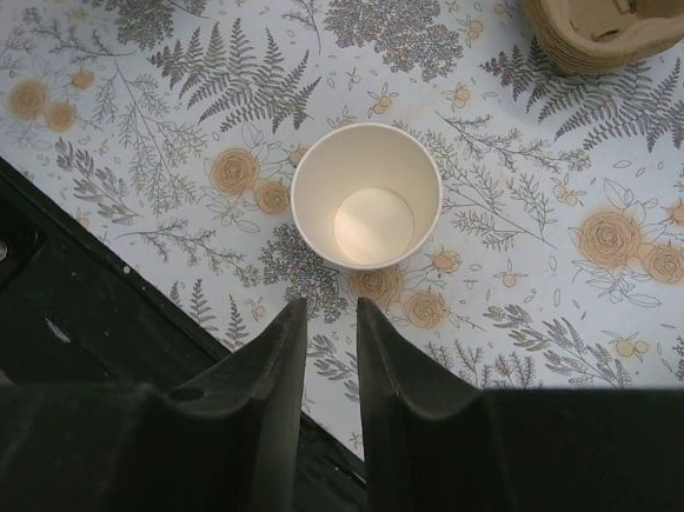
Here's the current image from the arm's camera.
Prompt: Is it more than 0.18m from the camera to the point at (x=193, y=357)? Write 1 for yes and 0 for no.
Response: 1

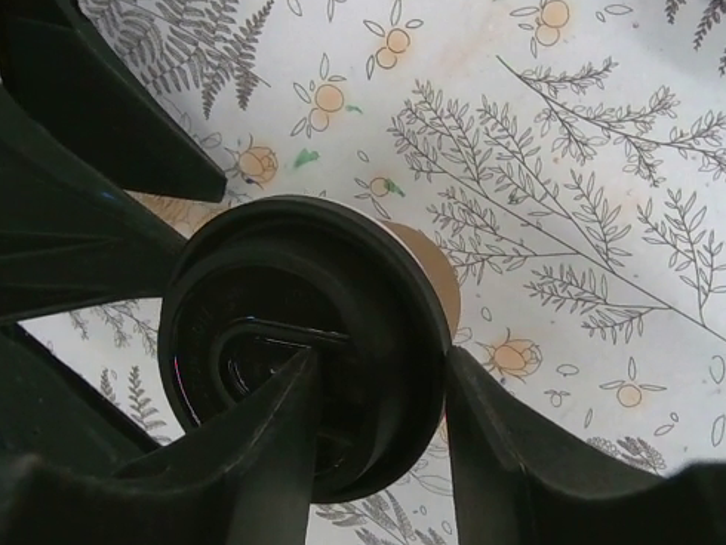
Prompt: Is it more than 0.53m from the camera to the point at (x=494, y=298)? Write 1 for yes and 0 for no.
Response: 0

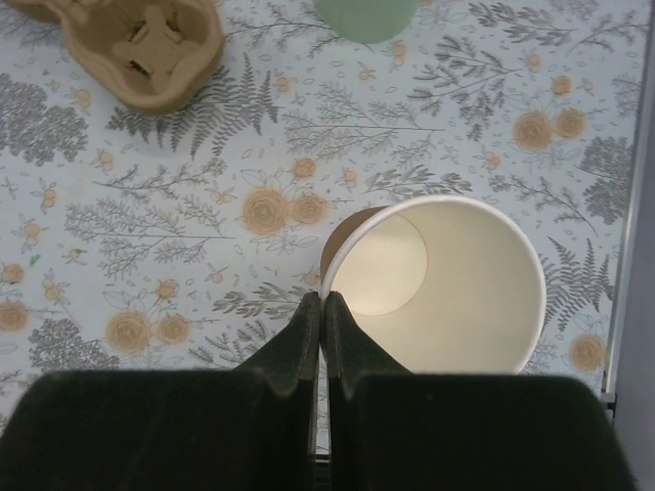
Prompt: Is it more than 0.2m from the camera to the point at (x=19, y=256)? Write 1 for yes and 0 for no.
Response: 1

